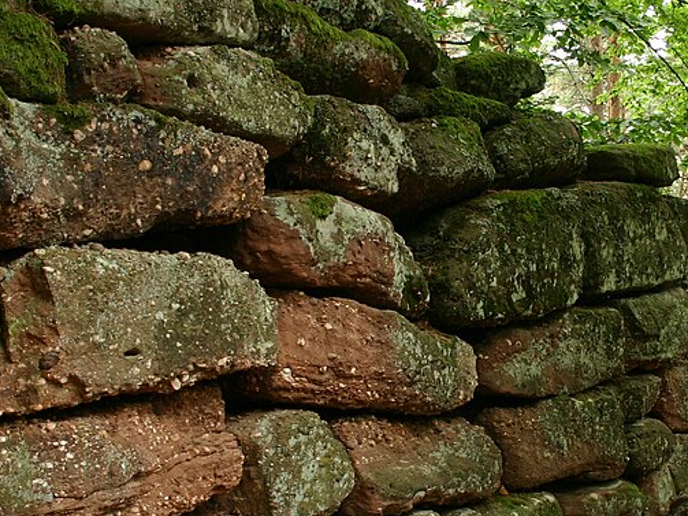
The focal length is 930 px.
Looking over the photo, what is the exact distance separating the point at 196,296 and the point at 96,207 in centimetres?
63

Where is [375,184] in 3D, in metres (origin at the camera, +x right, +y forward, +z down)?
(0.20, 5.80, -0.45)

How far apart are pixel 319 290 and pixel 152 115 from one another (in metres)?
1.42

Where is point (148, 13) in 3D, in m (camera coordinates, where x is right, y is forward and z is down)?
(-0.92, 4.77, -1.16)

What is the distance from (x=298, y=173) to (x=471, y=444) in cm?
209

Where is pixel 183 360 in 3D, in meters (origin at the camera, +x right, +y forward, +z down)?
(-0.75, 4.56, 0.50)

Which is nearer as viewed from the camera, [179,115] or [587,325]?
[179,115]

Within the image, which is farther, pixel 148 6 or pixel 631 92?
pixel 631 92

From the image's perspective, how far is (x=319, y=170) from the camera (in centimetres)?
558

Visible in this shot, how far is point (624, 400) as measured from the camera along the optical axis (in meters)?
7.46

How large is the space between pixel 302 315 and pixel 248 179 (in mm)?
807

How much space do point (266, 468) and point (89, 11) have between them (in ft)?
7.73

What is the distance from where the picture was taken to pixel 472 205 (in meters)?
6.47

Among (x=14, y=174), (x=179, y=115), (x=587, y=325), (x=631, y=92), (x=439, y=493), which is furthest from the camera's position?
(x=631, y=92)

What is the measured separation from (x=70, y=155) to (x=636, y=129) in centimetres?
659

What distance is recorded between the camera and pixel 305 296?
5339mm

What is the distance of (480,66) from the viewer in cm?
725

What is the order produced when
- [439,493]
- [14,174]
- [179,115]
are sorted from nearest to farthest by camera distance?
[14,174], [179,115], [439,493]

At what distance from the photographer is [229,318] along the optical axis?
479 cm

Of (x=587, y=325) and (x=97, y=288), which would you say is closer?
(x=97, y=288)

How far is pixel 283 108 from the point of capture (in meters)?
5.28

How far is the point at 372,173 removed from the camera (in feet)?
19.0

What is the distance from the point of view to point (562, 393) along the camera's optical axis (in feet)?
22.2
